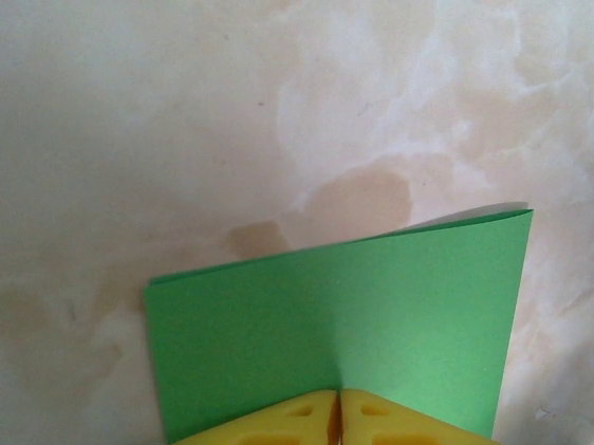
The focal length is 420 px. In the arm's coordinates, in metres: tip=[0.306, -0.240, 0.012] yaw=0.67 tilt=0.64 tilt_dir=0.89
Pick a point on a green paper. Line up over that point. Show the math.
Green paper: pixel (400, 316)
Going straight down, the gripper lands at: (334, 409)
Offset right in the picture ≈ 0.017 m
Offset up in the picture ≈ 0.020 m
Picture right, in the arm's axes = (cos(yaw), sin(yaw)) = (cos(0.67), sin(0.67)) = (0.784, 0.621)
Picture up, in the arm's axes = (-sin(yaw), cos(yaw)) = (-0.621, 0.784)
Move = offset right × picture right + offset up × picture up = 0.017 × (0.784, 0.621) + 0.020 × (-0.621, 0.784) = (0.001, 0.026) m
Target = tip + move = (0.306, -0.240) + (0.001, 0.026) = (0.307, -0.214) m
Length of the move = √(0.001² + 0.026²) = 0.026 m
Already lined up (within 0.02 m)? 0.026 ≥ 0.02, so no
